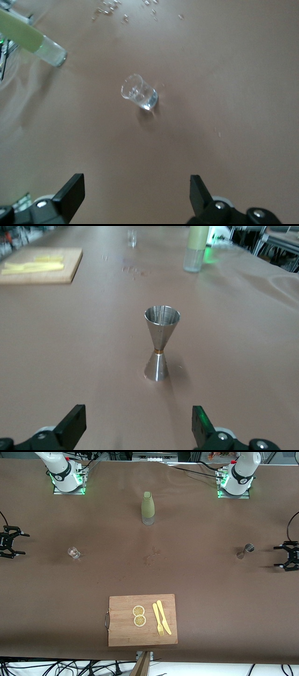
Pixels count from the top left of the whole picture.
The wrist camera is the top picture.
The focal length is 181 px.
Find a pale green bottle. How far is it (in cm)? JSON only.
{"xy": [33, 39], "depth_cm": 54.0}
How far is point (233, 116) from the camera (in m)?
0.27
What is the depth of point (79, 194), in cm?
13.8
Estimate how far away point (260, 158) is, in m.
0.24
